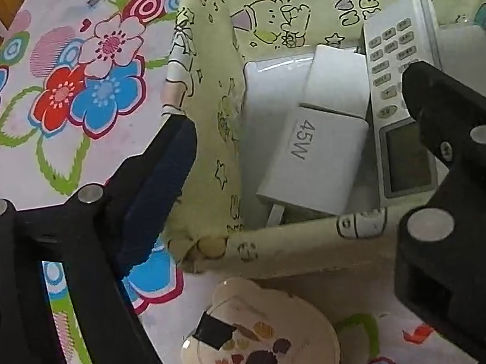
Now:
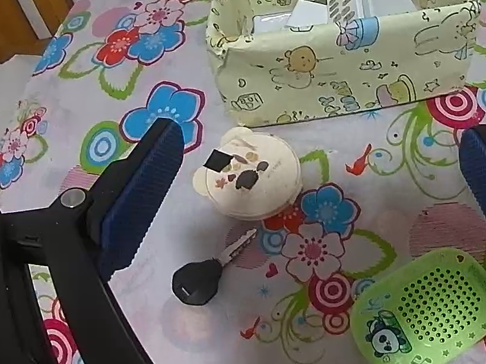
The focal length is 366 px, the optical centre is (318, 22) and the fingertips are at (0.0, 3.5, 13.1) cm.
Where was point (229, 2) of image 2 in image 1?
[202, 89]
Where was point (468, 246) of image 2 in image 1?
out of view
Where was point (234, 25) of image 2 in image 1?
[212, 123]
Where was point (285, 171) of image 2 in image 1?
[317, 354]
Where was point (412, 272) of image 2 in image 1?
out of view
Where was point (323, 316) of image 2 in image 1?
out of view
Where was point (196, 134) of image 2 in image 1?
[174, 274]
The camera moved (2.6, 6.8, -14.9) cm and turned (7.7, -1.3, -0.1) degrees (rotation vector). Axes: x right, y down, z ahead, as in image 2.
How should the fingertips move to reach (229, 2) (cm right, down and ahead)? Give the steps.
In image 1: (202, 89)
Lens distortion: small
With the camera's turn undone = (202, 89) rotated by (-7.7, 1.3, 0.1) degrees = (207, 141)
Disparity in y = 141 − 2 = 139 px
Pixels from centre = 141 − 22 = 119 px
Depth = (focal length × move down − pixels from centre × move ahead) / disparity = (366 × 6.8 − 119 × (-14.9)) / 139 = (2488.8 − (-1773.1)) / 139 = 4261.9 / 139 = 30.7 cm
Right of the camera ≈ -7.6 cm
Down from the camera ≈ -1.7 cm
From the fingertips = (right, down, depth) − fingertips = (-7.6, -1.7, 30.7) − (0.0, 3.5, 13.1) = (-7.6, -5.2, 17.6) cm
Would closing now pinch that exact spot? no
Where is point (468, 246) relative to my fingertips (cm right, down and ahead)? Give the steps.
In image 1: out of view, so can't triangulate
Estimated depth ≈ 19.5 cm
Right of the camera ≈ 10.0 cm
Down from the camera ≈ 14.9 cm
From the fingertips = (right, down, depth) − fingertips = (10.0, 14.9, 19.5) − (0.0, 3.5, 13.1) = (10.0, 11.4, 6.4) cm
Would closing now pinch that exact spot? no
